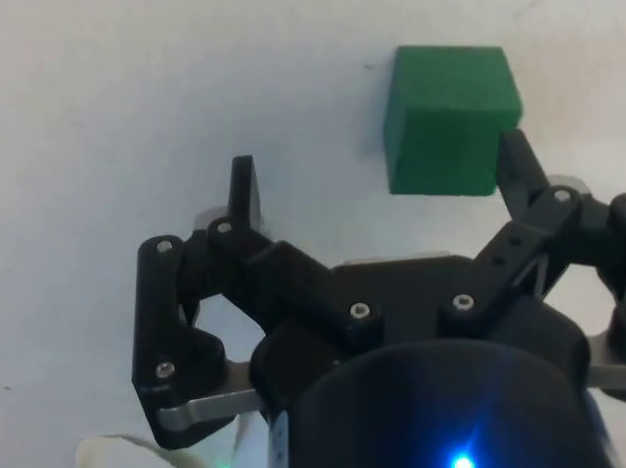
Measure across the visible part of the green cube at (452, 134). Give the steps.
True size ≈ 6.7 cm
Opposite edges: (451, 194), (454, 46)
Size in the image = √((454 − 451)² + (194 − 46)²) = 148 px
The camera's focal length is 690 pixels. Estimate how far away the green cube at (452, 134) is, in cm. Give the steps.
Depth = focal length × true size ÷ size in the image = 690 × 6.7 ÷ 148 = 31.2 cm
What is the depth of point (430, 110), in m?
0.29
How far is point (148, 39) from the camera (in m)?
0.32
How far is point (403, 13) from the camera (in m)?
0.31
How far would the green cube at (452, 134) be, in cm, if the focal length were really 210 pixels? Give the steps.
Depth = focal length × true size ÷ size in the image = 210 × 6.7 ÷ 148 = 9.5 cm
